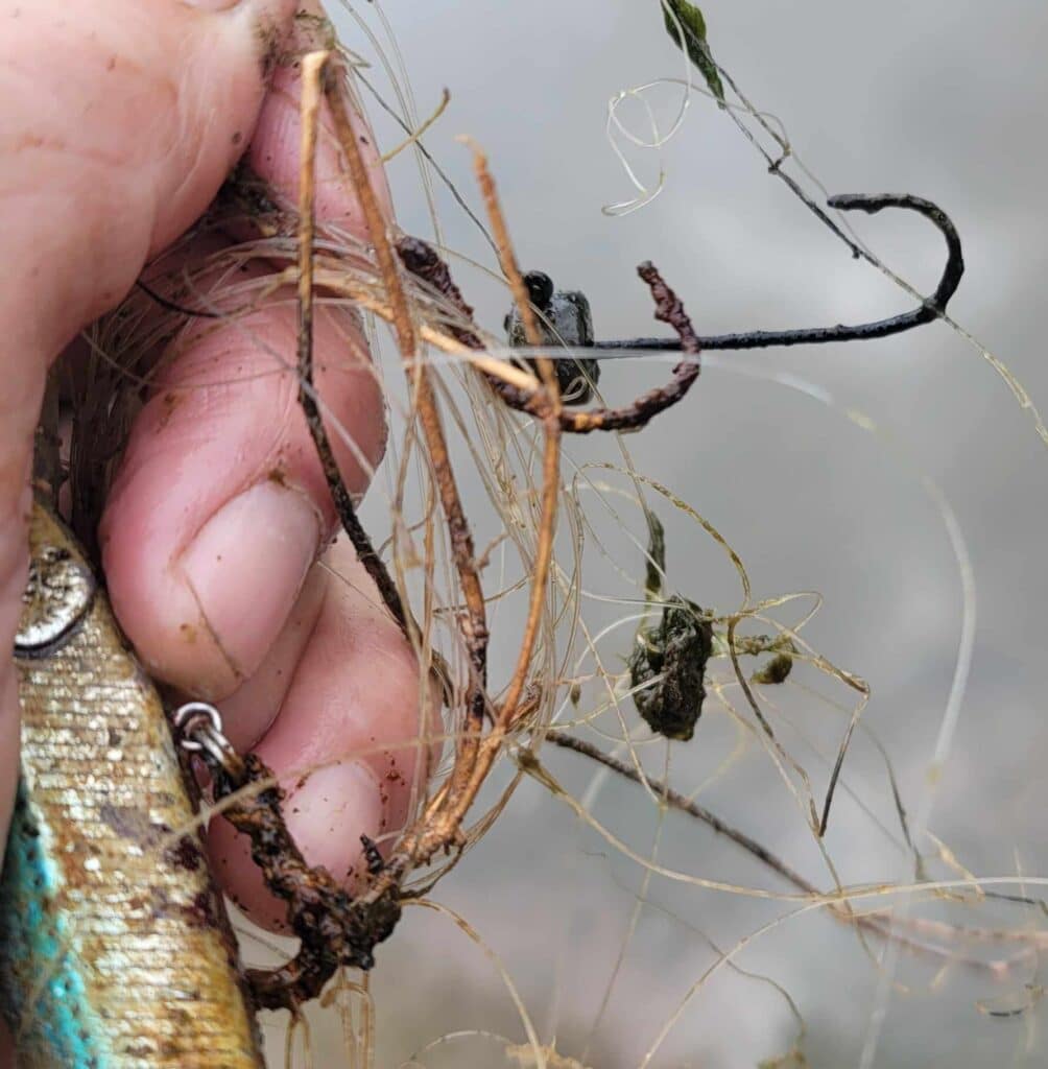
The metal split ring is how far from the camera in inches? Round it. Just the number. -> 4
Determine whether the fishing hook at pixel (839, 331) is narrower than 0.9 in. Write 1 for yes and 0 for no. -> 1
